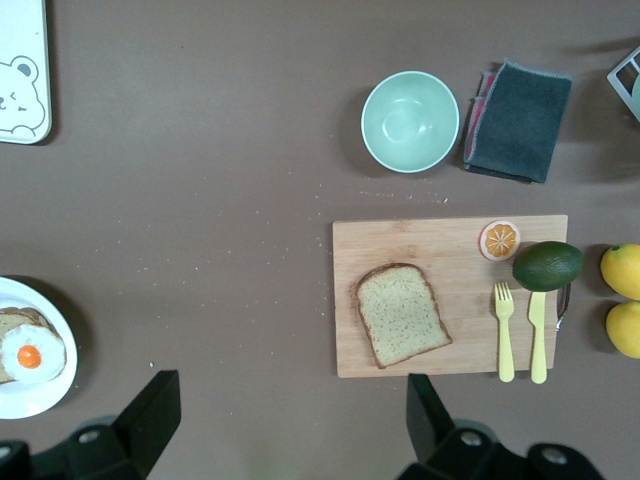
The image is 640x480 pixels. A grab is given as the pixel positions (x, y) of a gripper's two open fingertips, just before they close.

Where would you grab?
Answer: [[525, 293], [567, 238]]

